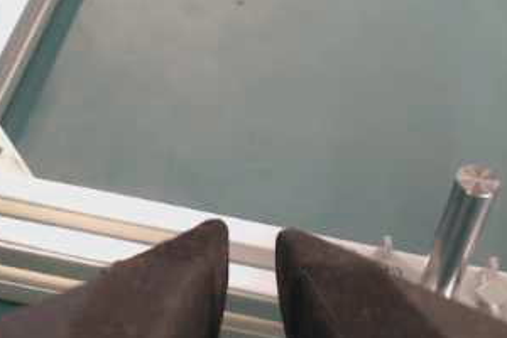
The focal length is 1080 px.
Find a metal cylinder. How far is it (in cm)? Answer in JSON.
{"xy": [475, 186], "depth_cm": 29.6}
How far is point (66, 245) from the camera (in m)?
0.344
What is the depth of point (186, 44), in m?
0.445
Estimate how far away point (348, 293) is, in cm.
11.1
